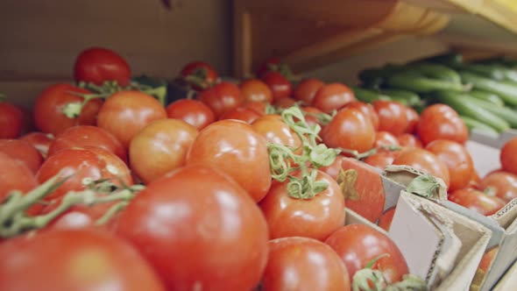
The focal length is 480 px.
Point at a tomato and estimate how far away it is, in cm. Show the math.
Pixel: (82, 168)
Edge pixels: (38, 173), (126, 166)
Span in the image = √((126 - 38)² + (173 - 166)²) = 88 px
True span ≈ 6.7 cm
Depth = focal length × true span / span in the image = 480 × 6.7 / 88 = 36.5 cm
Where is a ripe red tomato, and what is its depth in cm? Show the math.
Pixel: (304, 210)
Edge pixels: (264, 214), (343, 207)
Span in the image = √((343 - 264)² + (214 - 207)²) = 79 px
True span ≈ 6.7 cm
Depth = focal length × true span / span in the image = 480 × 6.7 / 79 = 40.7 cm
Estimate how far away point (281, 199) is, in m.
0.41
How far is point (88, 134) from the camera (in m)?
0.44
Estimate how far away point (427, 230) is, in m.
0.36
